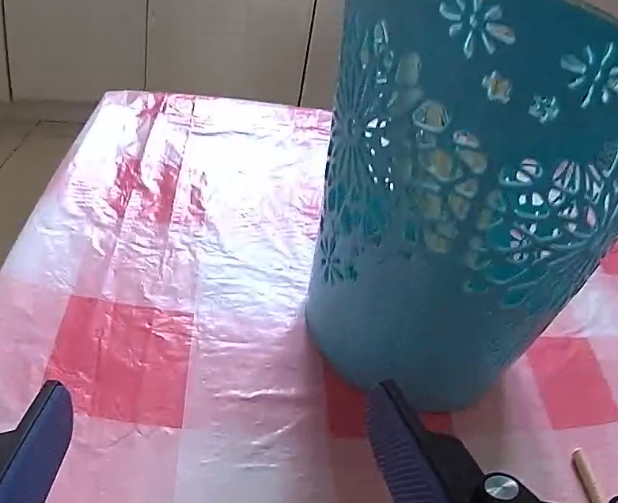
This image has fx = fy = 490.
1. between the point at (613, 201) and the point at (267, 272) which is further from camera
point at (267, 272)
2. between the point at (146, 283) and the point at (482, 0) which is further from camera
point at (146, 283)
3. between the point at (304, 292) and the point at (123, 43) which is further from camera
point at (123, 43)
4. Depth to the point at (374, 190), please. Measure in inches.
5.7
